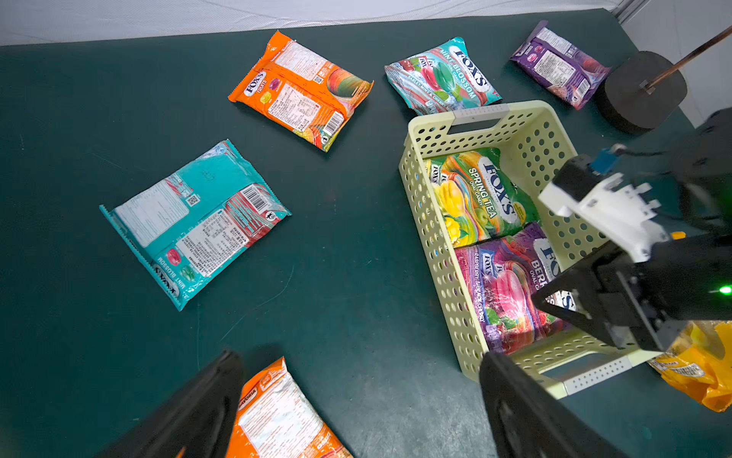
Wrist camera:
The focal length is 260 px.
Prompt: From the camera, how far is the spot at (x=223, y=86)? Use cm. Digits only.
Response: 37.3

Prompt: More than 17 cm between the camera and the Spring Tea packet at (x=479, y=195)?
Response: yes

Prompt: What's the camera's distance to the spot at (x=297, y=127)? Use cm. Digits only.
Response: 35.2

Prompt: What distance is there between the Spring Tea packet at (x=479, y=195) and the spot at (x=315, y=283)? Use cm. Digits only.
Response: 24.2

